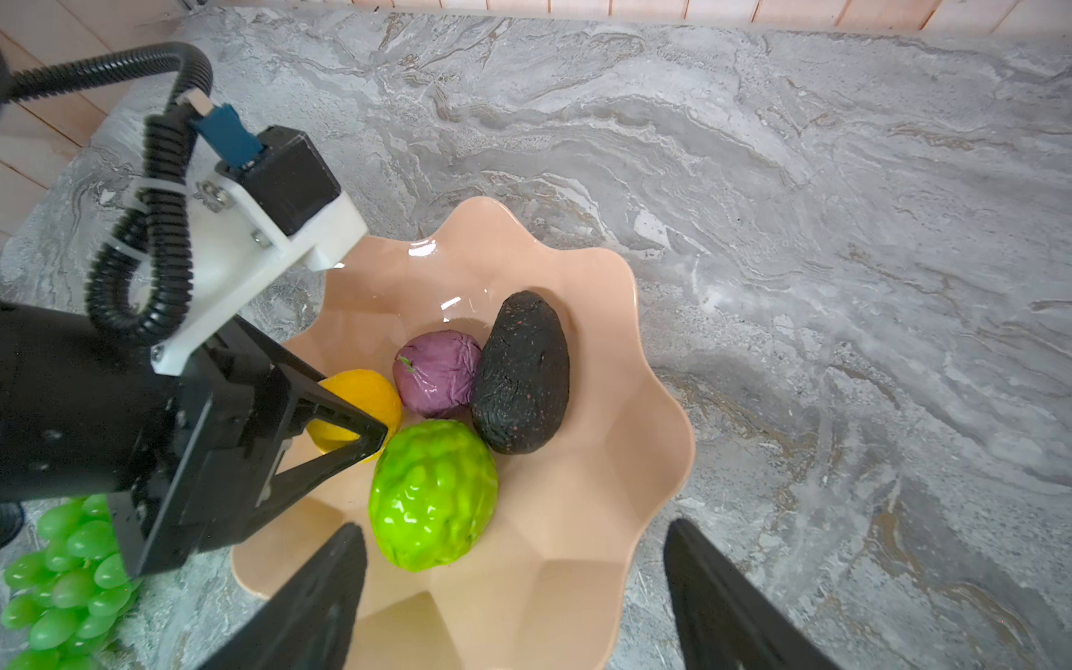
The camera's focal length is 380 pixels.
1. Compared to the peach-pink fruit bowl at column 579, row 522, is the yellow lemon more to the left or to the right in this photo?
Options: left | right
left
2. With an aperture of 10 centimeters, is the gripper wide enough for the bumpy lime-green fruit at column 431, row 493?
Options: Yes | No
Yes
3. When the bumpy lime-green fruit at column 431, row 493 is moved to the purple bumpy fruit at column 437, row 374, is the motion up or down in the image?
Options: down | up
up
